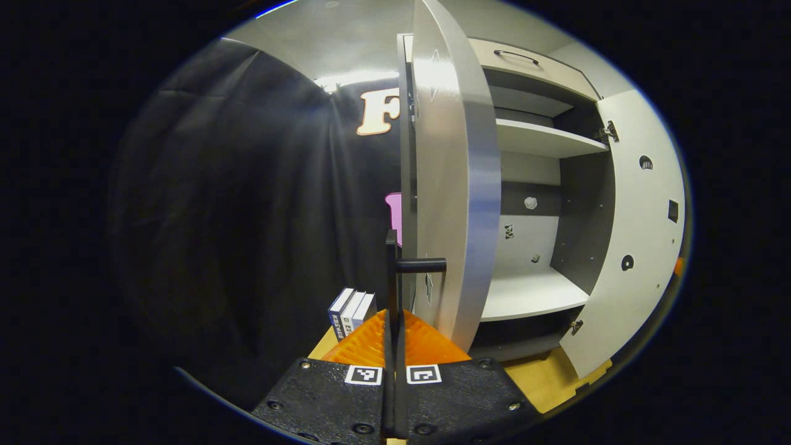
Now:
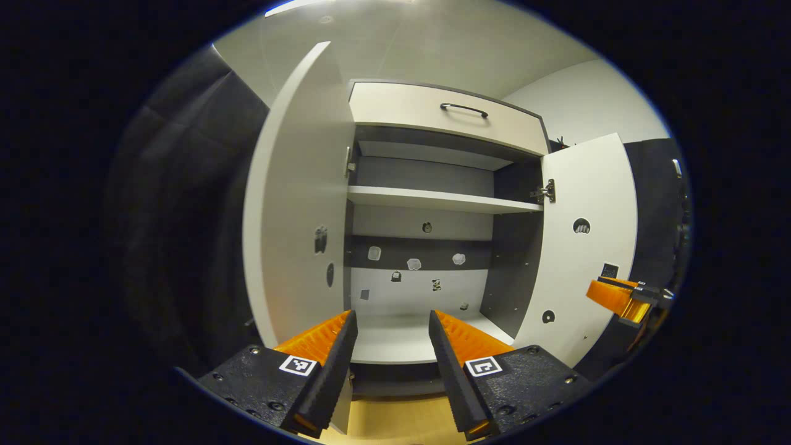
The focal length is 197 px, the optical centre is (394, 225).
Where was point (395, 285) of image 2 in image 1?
hidden
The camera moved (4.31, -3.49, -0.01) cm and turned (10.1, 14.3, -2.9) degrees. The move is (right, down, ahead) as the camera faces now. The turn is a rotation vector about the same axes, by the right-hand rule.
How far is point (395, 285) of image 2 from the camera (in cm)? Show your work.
Match in image 1: hidden, so can't triangulate
Estimated depth: about 35.2 cm
